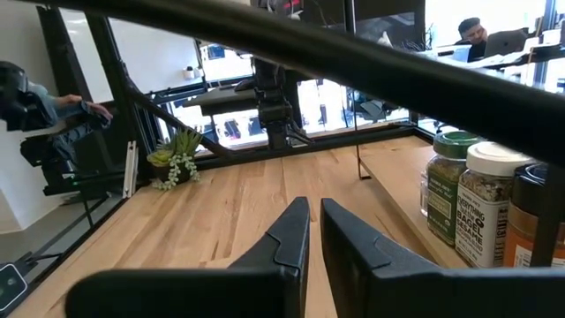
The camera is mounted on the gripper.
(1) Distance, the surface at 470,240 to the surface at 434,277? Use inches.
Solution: Straight line: 10.0 inches.
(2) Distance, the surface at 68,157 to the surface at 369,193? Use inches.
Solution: Straight line: 31.1 inches.
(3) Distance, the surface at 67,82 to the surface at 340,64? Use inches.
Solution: Straight line: 121.9 inches.
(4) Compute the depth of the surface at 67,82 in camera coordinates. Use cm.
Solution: I'd estimate 240.9 centimetres.
